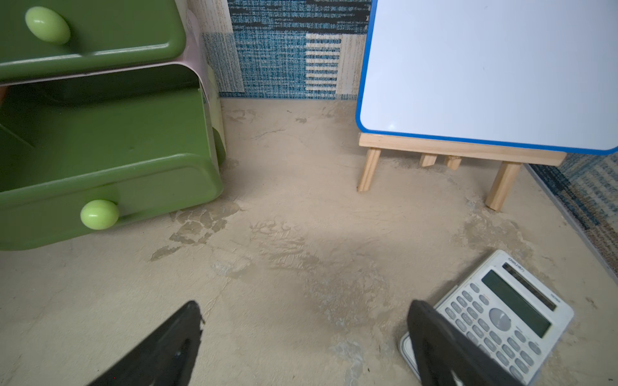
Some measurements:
How far does the hand need to go straight ahead to be even with the calculator? Along the tool axis, the calculator sits beyond the tool tip by 8.4 centimeters.
Estimate the left/right move needed to align the gripper with the calculator. Centering the tool tip on the calculator calls for a sideways translation of 19.7 centimeters to the right.
